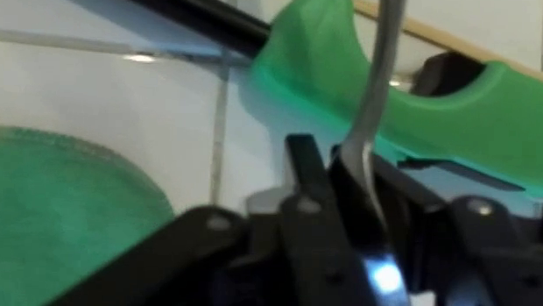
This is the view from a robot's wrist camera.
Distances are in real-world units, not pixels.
(1) What's the as-the-crow-flies distance from the point at <153, 238> to the point at <63, 112>? Roughly is fine.
Solution: Around 81 mm.
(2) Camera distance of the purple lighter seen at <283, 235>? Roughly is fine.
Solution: Can't see any purple lighter.
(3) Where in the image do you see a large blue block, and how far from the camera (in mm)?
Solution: Large blue block not found.
